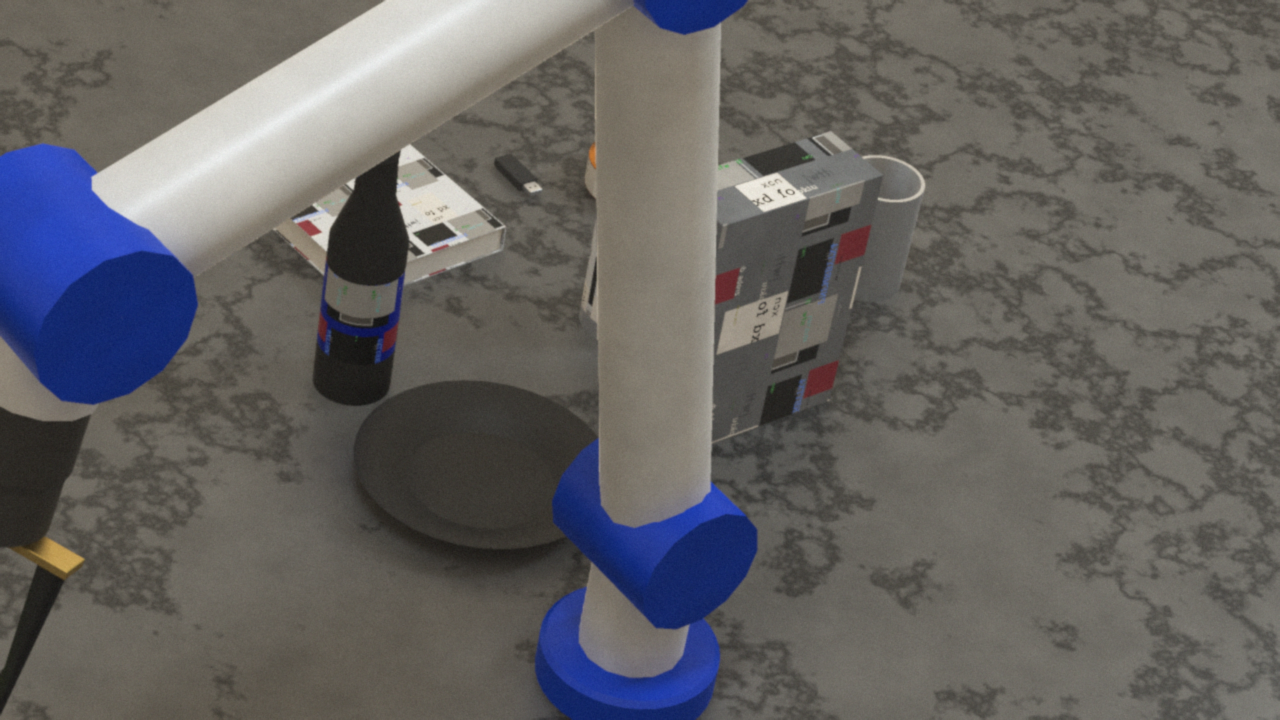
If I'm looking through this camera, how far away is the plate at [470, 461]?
roughly 244 centimeters
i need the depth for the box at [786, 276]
roughly 244 centimeters
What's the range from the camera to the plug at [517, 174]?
roughly 274 centimeters
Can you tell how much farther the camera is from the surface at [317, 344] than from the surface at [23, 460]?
roughly 73 centimeters
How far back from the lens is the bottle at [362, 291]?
roughly 241 centimeters
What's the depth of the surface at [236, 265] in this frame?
roughly 259 centimeters
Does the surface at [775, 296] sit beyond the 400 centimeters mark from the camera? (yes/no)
no
